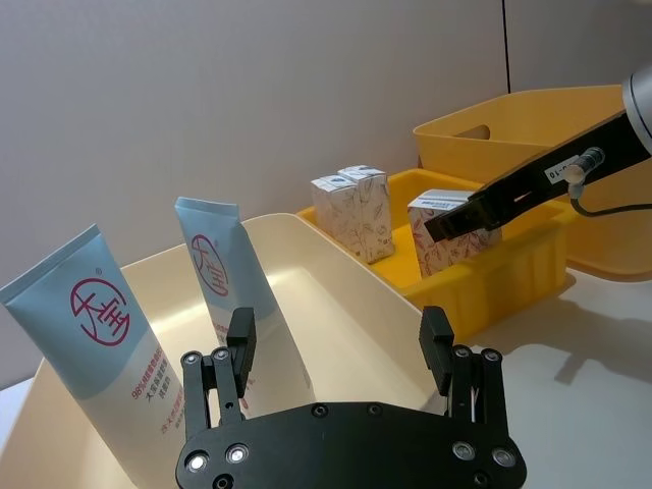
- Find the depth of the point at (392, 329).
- 11.3 in.
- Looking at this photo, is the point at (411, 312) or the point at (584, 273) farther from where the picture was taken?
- The point at (584, 273).
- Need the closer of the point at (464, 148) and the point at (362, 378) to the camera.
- The point at (362, 378).
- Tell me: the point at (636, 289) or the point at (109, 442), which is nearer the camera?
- The point at (109, 442).
